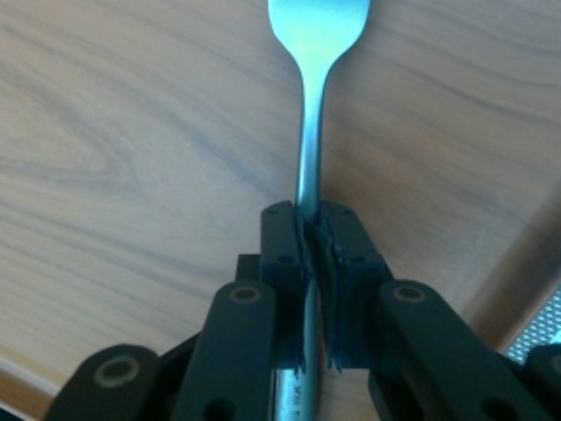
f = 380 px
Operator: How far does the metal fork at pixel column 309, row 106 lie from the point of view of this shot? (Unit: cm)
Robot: Depth: 9.4 cm.
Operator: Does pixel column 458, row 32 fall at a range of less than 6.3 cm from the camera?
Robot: No.
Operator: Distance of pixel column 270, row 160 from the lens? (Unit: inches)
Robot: The depth is 4.5 in.
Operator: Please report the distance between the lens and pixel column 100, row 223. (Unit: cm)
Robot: Looks like 13.4 cm.
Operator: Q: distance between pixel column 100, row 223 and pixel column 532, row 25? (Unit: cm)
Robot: ~14.0 cm
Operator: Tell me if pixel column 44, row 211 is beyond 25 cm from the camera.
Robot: No.
